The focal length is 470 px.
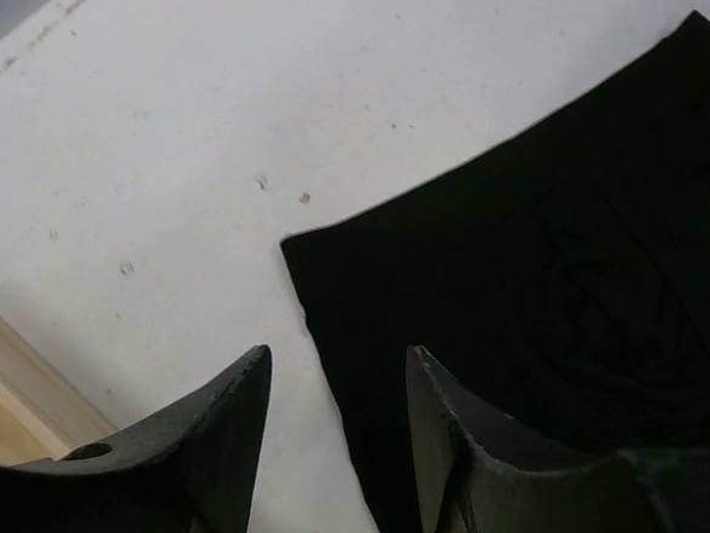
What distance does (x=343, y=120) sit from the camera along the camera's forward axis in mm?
290

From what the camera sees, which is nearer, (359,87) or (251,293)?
(251,293)

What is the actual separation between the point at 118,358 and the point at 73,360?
0.079 feet

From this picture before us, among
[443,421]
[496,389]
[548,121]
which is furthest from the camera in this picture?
[548,121]

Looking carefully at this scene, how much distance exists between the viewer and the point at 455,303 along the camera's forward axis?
26.5cm

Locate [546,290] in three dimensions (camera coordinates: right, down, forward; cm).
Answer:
(11.0, 1.4, 26.7)

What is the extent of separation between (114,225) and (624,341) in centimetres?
29.7

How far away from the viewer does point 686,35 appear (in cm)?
31.0

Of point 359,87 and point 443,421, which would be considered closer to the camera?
point 443,421

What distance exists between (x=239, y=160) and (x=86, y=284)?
11.0 cm

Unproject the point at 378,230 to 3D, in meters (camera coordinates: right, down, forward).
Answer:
(0.014, -0.021, 0.275)

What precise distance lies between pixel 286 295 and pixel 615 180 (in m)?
0.211

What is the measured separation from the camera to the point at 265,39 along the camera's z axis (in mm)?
300

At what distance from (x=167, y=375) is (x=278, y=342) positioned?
61 mm

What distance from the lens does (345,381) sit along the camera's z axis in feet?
0.840

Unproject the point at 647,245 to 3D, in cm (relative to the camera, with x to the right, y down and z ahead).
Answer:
(17.5, -1.2, 27.4)

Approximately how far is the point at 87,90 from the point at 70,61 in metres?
0.023

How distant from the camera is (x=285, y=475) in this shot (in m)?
0.244

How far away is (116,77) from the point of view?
11.40 inches

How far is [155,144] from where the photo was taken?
281mm

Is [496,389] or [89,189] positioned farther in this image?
[89,189]

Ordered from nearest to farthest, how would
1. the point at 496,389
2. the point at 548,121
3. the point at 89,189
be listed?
the point at 496,389
the point at 89,189
the point at 548,121

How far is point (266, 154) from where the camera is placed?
283 mm
